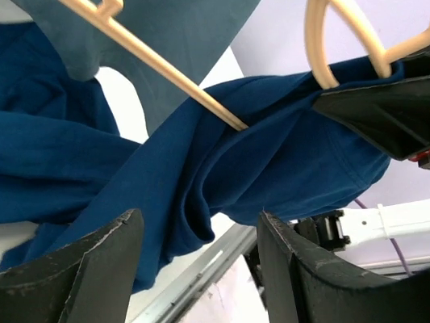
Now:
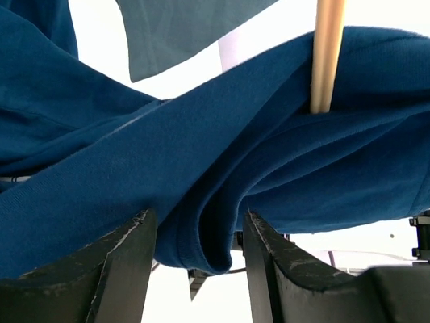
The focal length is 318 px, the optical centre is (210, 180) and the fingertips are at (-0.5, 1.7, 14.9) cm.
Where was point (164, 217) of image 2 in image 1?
[160, 218]
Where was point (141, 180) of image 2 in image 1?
[140, 196]
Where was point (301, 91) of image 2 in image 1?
[218, 120]
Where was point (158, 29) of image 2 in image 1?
[159, 96]
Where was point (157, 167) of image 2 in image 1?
[147, 185]
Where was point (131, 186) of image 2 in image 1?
[135, 201]
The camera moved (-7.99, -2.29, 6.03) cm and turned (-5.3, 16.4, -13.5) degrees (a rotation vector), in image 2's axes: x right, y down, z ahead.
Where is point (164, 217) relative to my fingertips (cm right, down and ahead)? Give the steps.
In image 1: (160, 218)
Lens distortion: small
With the camera's turn undone = (160, 218) rotated by (5.3, -16.4, 13.5) degrees = (56, 165)
Parallax in x = 56 - 164 = -108 px
Pixels from centre = 56 - 210 = -154 px
Depth = (focal length × move right - pixels from centre × move ahead) / parallax = (318 × (-7.99) - (-154) × 6.03) / (-108) = (-2540.82 - (-928.62)) / (-108) = -1612.2 / (-108) = 14.9 cm
Right of the camera = (x - centre x) × depth / focal length = (164 - 210) × 14.9 / 318 = -2.2 cm
Down from the camera = (y - centre y) × depth / focal length = (217 - 180) × 14.9 / 318 = 1.7 cm
Offset = (right, down, depth) - fingertips = (-2.2, 1.7, 14.9) - (-0.5, 1.7, 14.9) = (-1.7, 0.0, 0.0) cm
Would the fingertips close on that exact spot? yes
